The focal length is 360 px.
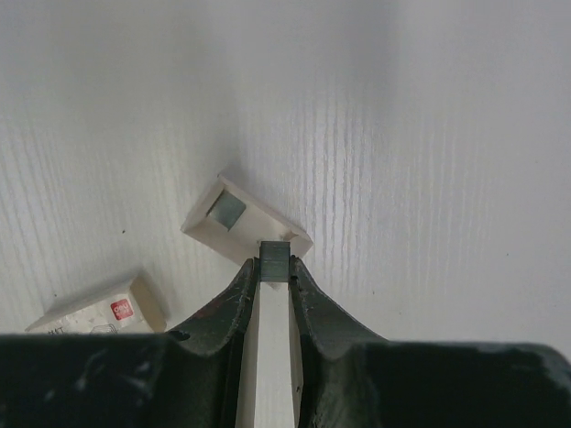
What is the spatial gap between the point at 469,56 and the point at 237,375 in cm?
17.5

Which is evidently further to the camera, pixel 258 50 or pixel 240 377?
pixel 258 50

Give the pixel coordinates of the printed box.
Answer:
[97,311]

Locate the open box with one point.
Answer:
[267,235]

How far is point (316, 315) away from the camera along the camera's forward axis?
3.45 inches

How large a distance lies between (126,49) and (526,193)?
0.206 metres

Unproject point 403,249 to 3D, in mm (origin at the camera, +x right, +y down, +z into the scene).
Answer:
(62, 19, 189)

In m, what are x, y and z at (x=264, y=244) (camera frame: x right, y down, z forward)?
(-0.009, 0.012, 0.147)

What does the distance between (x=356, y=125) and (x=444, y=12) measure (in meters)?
0.062

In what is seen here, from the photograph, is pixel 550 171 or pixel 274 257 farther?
pixel 550 171

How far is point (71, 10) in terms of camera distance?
0.143 metres

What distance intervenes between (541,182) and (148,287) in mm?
210

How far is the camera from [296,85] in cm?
16.0

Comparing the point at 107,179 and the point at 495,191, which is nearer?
the point at 107,179

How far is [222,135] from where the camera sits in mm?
163

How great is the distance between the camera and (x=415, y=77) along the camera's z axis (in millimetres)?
165

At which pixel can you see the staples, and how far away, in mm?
[273,260], 147 mm

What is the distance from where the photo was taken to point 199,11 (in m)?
0.148

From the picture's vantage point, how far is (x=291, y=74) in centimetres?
15.9

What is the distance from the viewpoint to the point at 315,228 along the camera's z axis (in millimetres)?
180
